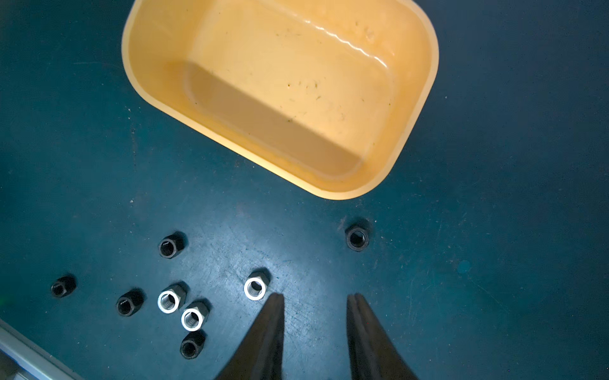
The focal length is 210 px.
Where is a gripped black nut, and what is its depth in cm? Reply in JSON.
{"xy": [358, 239], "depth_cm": 23.5}
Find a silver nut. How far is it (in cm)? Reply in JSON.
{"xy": [195, 314], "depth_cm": 24.1}
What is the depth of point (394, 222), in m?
0.236
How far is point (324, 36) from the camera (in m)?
0.236
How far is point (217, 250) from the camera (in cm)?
24.2
